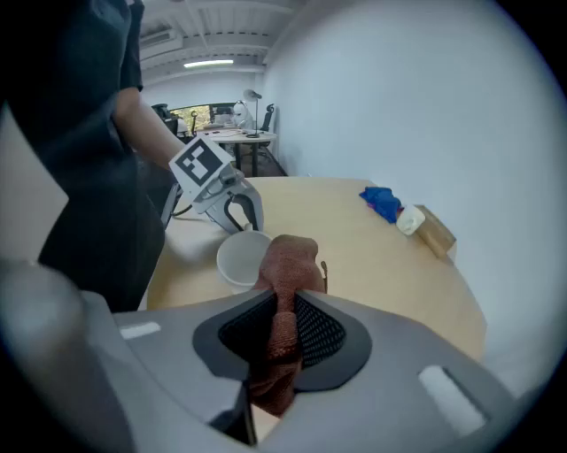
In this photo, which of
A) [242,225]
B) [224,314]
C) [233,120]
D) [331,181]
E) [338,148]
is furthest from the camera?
[233,120]

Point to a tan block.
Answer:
[433, 232]

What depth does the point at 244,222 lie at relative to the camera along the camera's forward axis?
357 millimetres

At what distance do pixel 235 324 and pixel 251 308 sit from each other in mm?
15

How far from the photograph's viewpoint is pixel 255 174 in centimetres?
191.7

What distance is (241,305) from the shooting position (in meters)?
0.075

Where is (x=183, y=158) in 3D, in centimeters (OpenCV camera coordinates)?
(-14.6, -9.6, 15.6)

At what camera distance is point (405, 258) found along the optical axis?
0.330 meters

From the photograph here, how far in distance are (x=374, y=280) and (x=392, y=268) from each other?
86 mm

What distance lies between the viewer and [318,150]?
51.12 inches

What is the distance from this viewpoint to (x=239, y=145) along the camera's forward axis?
6.037 ft

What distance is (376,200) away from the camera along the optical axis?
50.0 cm

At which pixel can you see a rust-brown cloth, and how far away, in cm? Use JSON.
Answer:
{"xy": [285, 293], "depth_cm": 10.8}

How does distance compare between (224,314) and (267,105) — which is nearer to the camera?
(224,314)

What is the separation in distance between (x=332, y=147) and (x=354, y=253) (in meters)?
1.115

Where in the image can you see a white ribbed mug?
[240,259]

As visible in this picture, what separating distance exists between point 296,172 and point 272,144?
4.991ft

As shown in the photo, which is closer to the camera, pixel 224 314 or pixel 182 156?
pixel 224 314

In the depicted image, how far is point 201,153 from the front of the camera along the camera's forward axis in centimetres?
16.3

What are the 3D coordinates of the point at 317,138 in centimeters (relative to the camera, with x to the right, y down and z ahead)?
(35.5, -92.6, 126.3)
